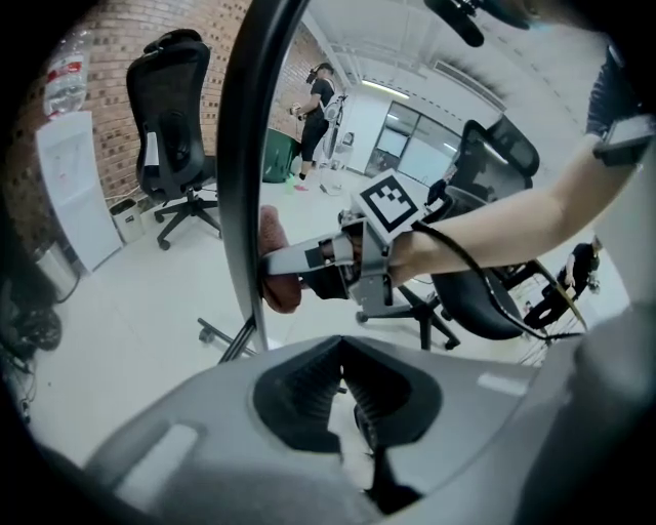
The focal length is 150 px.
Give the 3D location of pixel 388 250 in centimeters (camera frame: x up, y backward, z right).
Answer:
(1.2, -15.9, 5.4)

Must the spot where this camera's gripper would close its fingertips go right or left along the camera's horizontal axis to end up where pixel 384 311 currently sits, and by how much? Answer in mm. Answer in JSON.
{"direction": "right", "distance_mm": 49}

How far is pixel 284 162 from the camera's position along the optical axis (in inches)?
62.96

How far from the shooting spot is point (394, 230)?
150mm

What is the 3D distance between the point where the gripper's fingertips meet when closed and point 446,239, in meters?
0.158

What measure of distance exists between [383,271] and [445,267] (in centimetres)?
8.9

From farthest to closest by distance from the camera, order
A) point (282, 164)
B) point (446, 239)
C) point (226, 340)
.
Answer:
point (282, 164)
point (226, 340)
point (446, 239)

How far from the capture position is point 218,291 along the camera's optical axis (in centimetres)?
59.4

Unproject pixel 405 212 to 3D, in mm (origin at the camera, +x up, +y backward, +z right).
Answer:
(51, -152, 72)

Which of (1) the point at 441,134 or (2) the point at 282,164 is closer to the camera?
(2) the point at 282,164

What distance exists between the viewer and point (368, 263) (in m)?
0.165

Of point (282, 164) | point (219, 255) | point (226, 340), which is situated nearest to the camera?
point (226, 340)

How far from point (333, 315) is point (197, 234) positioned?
93.0cm

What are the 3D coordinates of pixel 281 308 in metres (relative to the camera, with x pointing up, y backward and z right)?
(-0.056, -0.179, -0.066)

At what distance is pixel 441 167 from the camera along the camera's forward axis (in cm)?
442.6

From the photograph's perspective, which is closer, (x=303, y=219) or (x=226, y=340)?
(x=226, y=340)

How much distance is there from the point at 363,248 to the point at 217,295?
27.81 inches

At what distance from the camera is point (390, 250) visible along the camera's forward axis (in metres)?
0.163

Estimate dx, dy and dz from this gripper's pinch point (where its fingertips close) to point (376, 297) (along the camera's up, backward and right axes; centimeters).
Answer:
(1.2, -6.5, 3.8)

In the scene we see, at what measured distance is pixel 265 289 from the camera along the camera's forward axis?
0.175 m

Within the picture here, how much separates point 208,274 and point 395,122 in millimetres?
6185

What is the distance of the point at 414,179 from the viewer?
16.115ft

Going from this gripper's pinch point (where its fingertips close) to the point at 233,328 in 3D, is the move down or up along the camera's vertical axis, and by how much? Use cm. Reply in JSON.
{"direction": "down", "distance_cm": 20.4}

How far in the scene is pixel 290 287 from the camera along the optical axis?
178mm

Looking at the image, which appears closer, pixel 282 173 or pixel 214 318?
pixel 214 318

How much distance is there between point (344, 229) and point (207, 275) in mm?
778

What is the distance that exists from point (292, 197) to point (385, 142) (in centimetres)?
482.8
